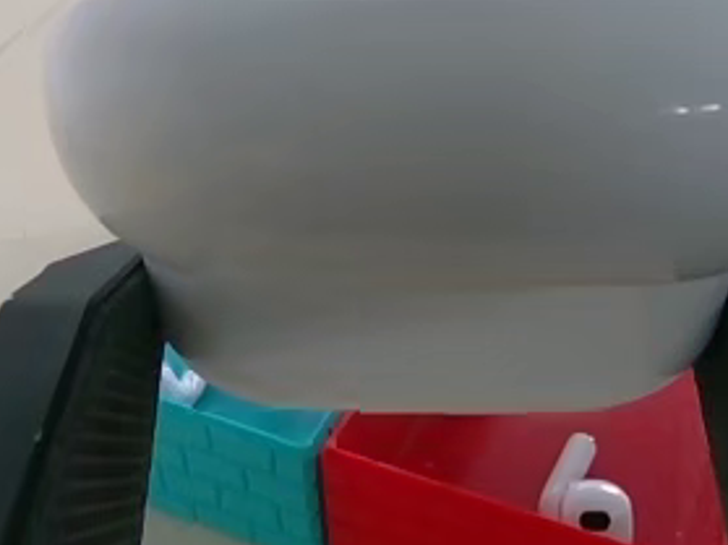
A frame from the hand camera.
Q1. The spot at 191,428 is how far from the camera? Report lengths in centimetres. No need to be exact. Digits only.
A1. 23

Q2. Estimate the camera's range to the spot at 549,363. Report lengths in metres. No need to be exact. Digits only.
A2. 0.09

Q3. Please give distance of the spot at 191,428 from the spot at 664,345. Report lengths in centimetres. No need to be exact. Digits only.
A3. 16

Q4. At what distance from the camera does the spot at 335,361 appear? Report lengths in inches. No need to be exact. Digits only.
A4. 4

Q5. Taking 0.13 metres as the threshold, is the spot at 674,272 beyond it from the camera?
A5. no

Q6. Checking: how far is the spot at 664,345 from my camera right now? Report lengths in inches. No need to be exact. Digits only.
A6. 4

